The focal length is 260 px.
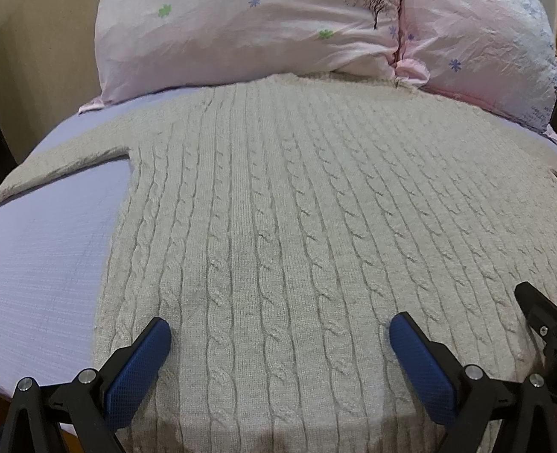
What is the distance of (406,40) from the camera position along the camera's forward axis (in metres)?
0.377

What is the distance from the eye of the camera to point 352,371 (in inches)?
3.75

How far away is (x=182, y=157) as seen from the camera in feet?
0.682

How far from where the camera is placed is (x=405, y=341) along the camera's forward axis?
8.9 centimetres

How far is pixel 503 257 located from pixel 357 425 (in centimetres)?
15.1

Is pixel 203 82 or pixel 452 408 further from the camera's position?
pixel 203 82

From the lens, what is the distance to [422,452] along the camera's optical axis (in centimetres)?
6.7

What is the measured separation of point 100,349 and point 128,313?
0.024m

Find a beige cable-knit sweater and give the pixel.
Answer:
(303, 205)

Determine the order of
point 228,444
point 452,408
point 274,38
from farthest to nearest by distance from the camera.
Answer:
point 274,38 → point 228,444 → point 452,408

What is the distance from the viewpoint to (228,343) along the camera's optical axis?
4.12 inches

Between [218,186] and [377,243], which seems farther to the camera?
[218,186]

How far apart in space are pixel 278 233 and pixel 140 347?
9.5 cm

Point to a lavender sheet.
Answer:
[34, 257]

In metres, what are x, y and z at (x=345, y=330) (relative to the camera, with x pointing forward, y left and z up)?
(0.108, -0.030, -0.046)

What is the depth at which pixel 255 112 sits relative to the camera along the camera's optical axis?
0.270 metres

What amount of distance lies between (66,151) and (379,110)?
1.281ft

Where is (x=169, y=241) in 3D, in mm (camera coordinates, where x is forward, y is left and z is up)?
(142, 62, -8)

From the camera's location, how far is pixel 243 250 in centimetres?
14.0
